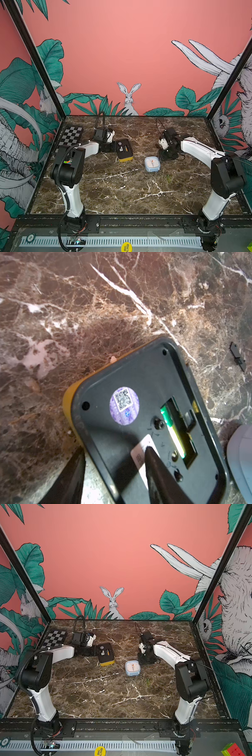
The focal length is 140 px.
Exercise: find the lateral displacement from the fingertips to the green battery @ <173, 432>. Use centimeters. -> 4.8 cm to the right
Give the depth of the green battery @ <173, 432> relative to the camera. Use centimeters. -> 11.4 cm
